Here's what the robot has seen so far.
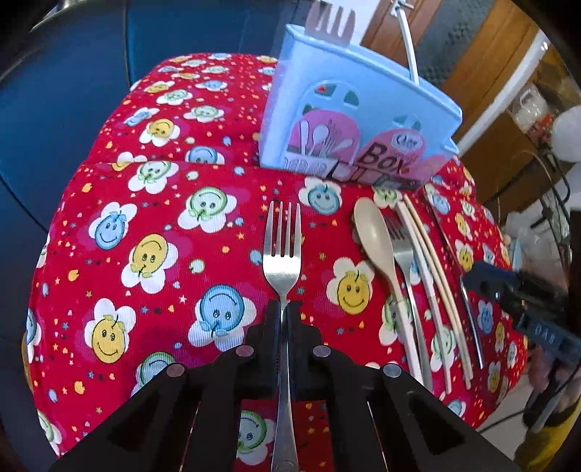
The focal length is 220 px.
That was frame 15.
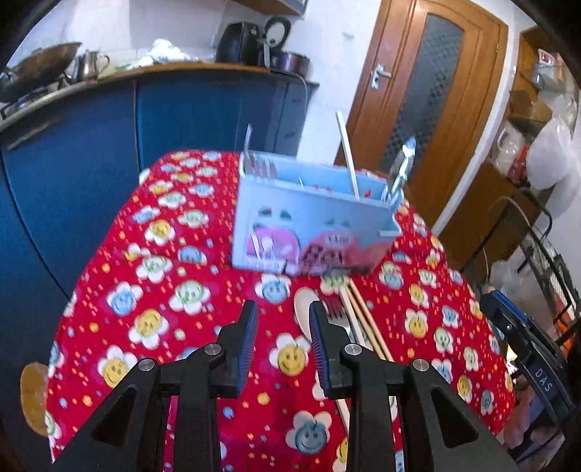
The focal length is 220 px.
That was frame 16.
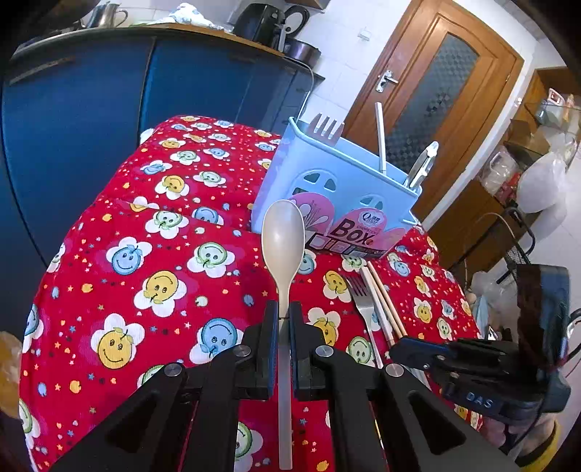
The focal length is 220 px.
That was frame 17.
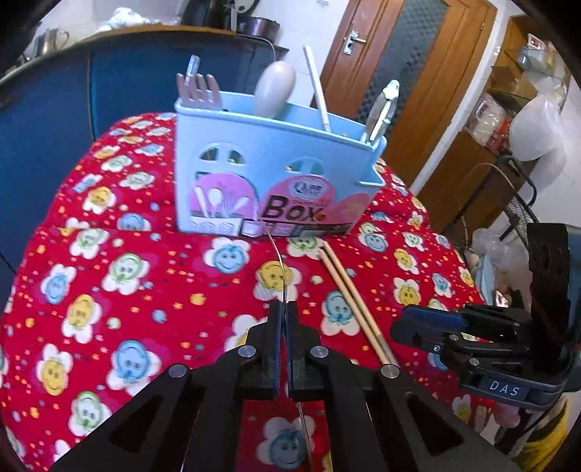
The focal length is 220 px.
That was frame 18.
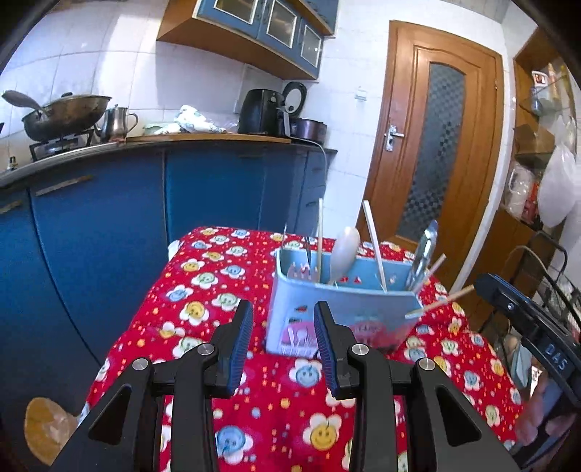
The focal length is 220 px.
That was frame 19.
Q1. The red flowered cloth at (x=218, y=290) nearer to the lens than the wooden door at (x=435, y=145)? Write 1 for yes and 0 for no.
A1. 1

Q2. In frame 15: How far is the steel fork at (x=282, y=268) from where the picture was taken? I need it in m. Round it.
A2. It's roughly 0.13 meters from the lens.

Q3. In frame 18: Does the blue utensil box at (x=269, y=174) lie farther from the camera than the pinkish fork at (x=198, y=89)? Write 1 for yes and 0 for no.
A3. 1

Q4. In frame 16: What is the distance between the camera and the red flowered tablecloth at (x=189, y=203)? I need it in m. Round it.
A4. I'd say 0.31 meters.

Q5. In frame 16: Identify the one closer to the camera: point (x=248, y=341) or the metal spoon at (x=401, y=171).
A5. It looks like point (x=248, y=341) is nearer.

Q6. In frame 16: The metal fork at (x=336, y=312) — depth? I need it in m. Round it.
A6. Roughly 0.22 meters.

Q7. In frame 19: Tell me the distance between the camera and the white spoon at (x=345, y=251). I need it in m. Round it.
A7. I'd say 0.22 meters.

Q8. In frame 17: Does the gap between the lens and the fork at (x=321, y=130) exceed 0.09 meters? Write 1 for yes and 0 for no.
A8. 1

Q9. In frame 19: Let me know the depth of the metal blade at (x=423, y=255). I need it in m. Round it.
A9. The metal blade at (x=423, y=255) sits about 0.25 meters away.

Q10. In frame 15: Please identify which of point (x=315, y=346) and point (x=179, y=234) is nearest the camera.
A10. It looks like point (x=315, y=346) is nearer.

